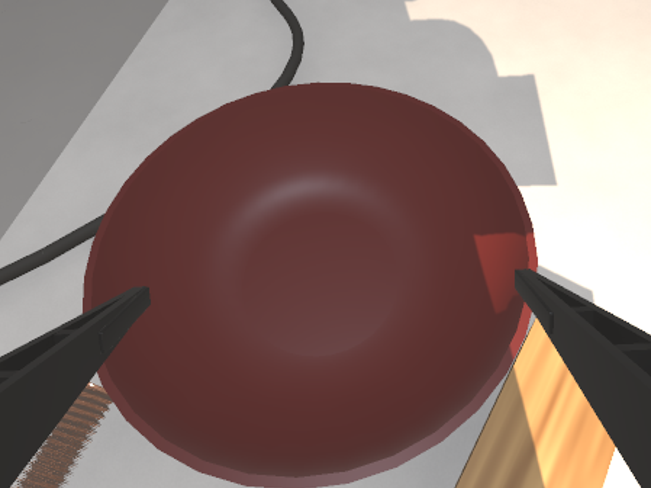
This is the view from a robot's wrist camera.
how far is the block away from the gripper tips
(1) 8 centimetres (2) 5 centimetres

1

For the spot at <641, 145>, what's the left/right correction for the gripper?
(1) 15 centimetres left (2) 15 centimetres right

2

Operator check: the bowl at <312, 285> left or right of TCP?
(1) left (2) right

1

In which direction and by how much should the end effector translate sideways to align with the spot at <84, 37>?
(1) 17 centimetres left (2) 17 centimetres right

1

Ignoring left-right and up-down, how far ahead of the fingers along the approach axis is the bowl?
(1) 2 centimetres (2) 16 centimetres (3) 8 centimetres (4) 4 centimetres

3

The spot at <311, 327>, left of the hand or right of it?
(1) left (2) right

1

Vertical misalignment, gripper frame, to the spot at <311, 327>: how much and which way?
(1) 4 centimetres up (2) 4 centimetres down

2

Teleop check — nudging the hand 17 centimetres forward, would it still be short of the spot at <311, 327>?
(1) Yes (2) No

2

